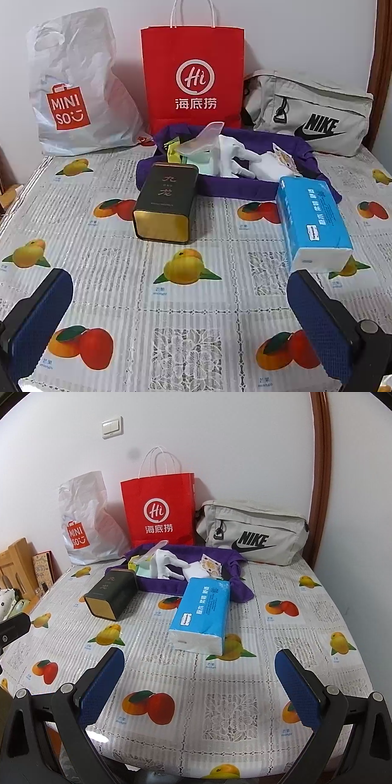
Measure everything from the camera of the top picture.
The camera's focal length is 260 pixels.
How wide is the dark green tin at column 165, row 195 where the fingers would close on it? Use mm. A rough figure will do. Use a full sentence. The true width of the dark green tin at column 165, row 195 is 79 mm.
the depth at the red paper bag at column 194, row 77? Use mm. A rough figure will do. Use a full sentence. Measured from the camera, the red paper bag at column 194, row 77 is 543 mm away.
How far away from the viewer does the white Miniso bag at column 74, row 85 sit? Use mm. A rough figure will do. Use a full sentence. The camera sees the white Miniso bag at column 74, row 85 at a depth of 454 mm.
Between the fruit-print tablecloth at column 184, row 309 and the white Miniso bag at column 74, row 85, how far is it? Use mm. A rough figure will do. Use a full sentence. The white Miniso bag at column 74, row 85 and the fruit-print tablecloth at column 184, row 309 are 449 mm apart.
